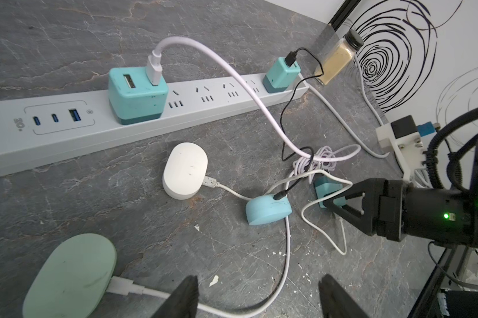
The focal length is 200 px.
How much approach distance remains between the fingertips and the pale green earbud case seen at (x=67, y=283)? 1.0 in
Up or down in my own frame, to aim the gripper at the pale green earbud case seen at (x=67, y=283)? down
